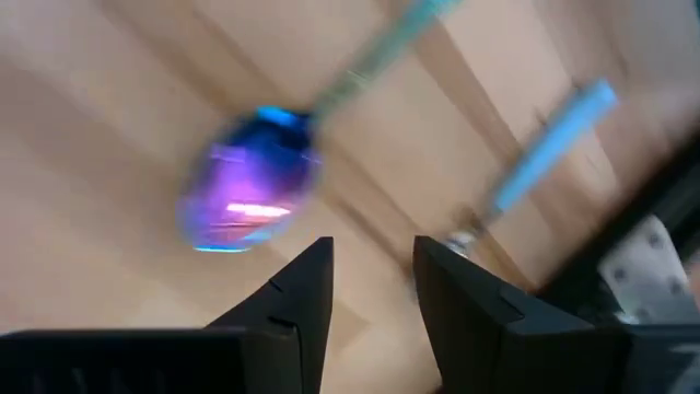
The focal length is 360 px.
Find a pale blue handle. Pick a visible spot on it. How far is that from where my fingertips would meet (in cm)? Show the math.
Where the fingertips would meet: at (384, 257), depth ≈ 10.9 cm
Pale blue handle: at (594, 102), depth ≈ 20.3 cm
Ahead = object depth - fingertip depth = 20.3 - 10.9 = 9.4 cm
Right of the fingertips ≈ 13.0 cm
Down from the fingertips ≈ -7.2 cm
Distance = √(ahead² + right² + down²) = √(9.4² + 13.0² + (-7.2)²) = 17.6 cm
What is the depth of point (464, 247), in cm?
20.9
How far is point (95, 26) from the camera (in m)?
0.130
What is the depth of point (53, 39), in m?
0.127
